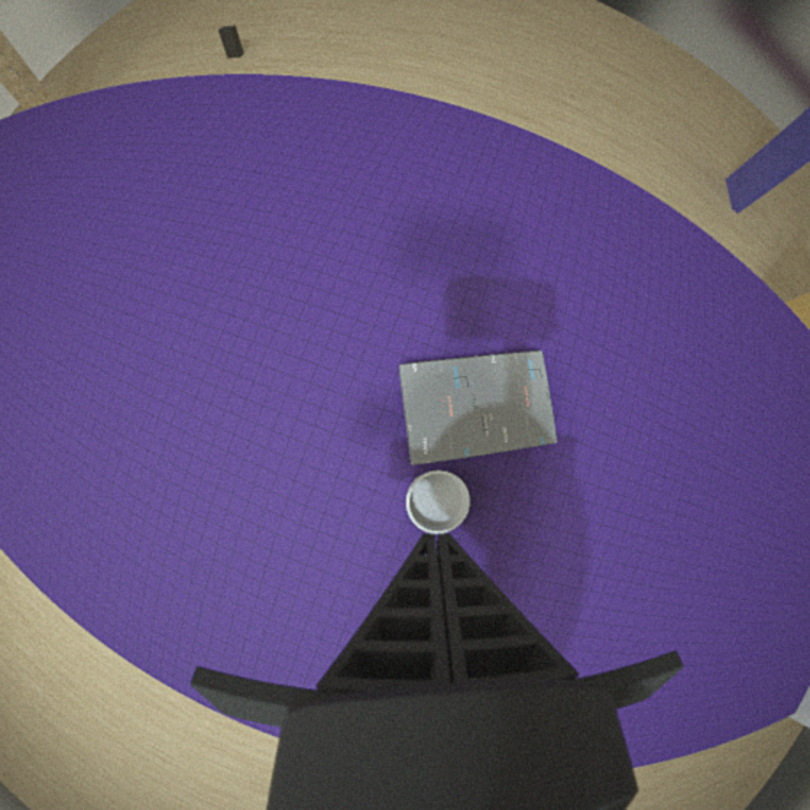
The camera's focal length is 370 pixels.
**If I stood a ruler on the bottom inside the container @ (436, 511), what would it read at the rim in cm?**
~1 cm

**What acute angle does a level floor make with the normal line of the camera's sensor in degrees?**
~82 deg

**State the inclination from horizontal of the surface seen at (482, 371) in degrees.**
~0 deg

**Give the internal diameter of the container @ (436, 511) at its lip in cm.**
~4 cm

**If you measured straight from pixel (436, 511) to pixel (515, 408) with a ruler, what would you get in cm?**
~8 cm

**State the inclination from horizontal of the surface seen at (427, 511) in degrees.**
~0 deg

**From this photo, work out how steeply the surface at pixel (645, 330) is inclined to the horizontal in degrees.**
~0 deg

